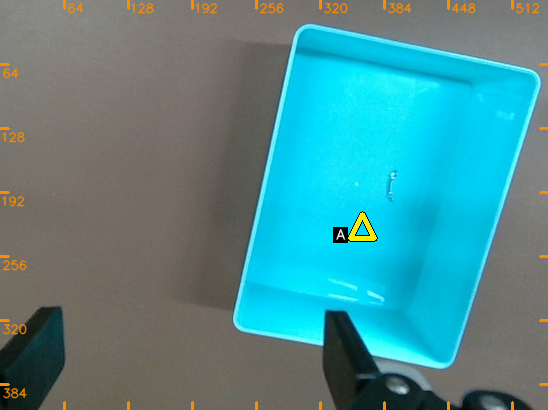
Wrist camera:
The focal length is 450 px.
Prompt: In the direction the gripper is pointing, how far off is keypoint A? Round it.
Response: That'd be 38 cm.

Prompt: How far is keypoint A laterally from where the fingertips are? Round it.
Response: Best guess: 18 cm to the right.

